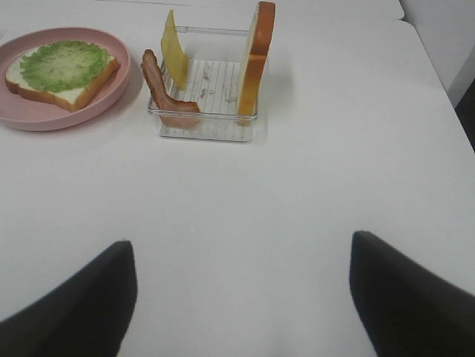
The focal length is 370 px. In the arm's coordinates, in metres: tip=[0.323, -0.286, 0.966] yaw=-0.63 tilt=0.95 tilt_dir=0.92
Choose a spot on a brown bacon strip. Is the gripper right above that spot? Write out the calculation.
Brown bacon strip: pixel (152, 72)
Going straight down, the gripper lands at: (222, 356)
Gap right in the picture ~ -0.089 m
Gap up in the picture ~ 0.295 m
Picture right, in the arm's axes = (cos(yaw), sin(yaw)) = (cos(-0.63), sin(-0.63)) = (0.808, -0.589)
Picture up, in the arm's axes = (-sin(yaw), cos(yaw)) = (0.589, 0.808)
Move = gap right * picture right + gap up * picture up = -0.089 * (0.808, -0.589) + 0.295 * (0.589, 0.808) = (0.102, 0.291) m
Target = tip + move = (0.323, -0.286) + (0.102, 0.291) = (0.425, 0.005) m
Length of the move = sqrt(0.102**2 + 0.291**2) = 0.308 m
Lined up (within 0.02 m)? 0.308 >= 0.02, so no
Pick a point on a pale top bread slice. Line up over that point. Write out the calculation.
Pale top bread slice: pixel (71, 100)
Going straight down, the gripper lands at: (222, 356)
Gap right in the picture ~ -0.198 m
Gap up in the picture ~ 0.295 m
Picture right, in the arm's axes = (cos(yaw), sin(yaw)) = (cos(-0.63), sin(-0.63)) = (0.808, -0.589)
Picture up, in the arm's axes = (-sin(yaw), cos(yaw)) = (0.589, 0.808)
Move = gap right * picture right + gap up * picture up = -0.198 * (0.808, -0.589) + 0.295 * (0.589, 0.808) = (0.014, 0.355) m
Target = tip + move = (0.323, -0.286) + (0.014, 0.355) = (0.337, 0.069) m
Length of the move = sqrt(0.014**2 + 0.355**2) = 0.355 m
Lined up before moving (within 0.02 m)? 0.355 >= 0.02, so no
